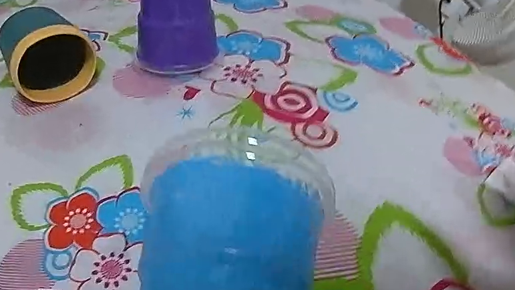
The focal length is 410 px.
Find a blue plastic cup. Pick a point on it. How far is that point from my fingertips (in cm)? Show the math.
Where the fingertips would meet: at (208, 289), depth ≈ 13.1 cm
Blue plastic cup: at (238, 204), depth ≈ 12.4 cm
Forward = object depth − fingertip depth = 12.4 − 13.1 = -0.7 cm
Right of the fingertips ≈ 0.9 cm
Down from the fingertips ≈ -2.8 cm
Total distance = √(forward² + right² + down²) = √((-0.7)² + 0.9² + (-2.8)²) = 3.0 cm
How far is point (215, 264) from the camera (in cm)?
11.7
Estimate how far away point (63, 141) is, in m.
0.259
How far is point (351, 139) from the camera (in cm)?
25.1
